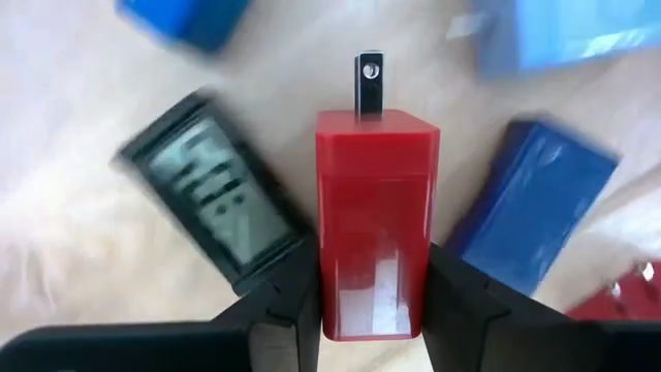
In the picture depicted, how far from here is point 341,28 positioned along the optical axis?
111 mm

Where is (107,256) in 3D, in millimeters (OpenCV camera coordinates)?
(-84, 25, 124)

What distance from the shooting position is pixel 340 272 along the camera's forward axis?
8.0 centimetres

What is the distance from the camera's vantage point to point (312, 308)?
2.95 inches

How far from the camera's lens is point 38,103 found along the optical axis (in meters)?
0.109

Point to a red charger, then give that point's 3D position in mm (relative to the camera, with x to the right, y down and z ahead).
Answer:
(373, 207), at (9, 4, 74)

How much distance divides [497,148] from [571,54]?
4.0 cm

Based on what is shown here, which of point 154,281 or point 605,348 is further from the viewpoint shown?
point 154,281

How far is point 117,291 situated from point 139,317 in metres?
0.014

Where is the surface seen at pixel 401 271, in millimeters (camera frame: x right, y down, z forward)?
(16, 19, 79)

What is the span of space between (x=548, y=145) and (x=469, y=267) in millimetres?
59

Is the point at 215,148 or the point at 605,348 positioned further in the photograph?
the point at 215,148

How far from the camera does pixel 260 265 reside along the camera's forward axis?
0.117 metres

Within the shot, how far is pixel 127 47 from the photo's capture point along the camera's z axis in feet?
0.352

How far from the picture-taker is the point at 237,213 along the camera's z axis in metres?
0.112

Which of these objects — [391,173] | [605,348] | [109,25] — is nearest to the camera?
[605,348]

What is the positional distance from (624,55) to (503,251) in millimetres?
83

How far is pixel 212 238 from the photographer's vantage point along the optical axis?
114mm
